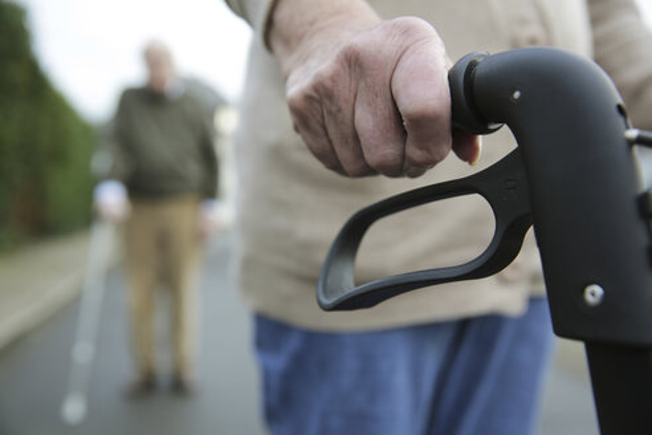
From the image, the width of the blurred man in background is estimated at 0.52 metres.
The 3D distance between the blurred man in background at [161, 206] and the khaki trousers at [167, 267] comes to 0.30 metres.
The object referred to as the blurred man in background is roughly 1.53 metres long.
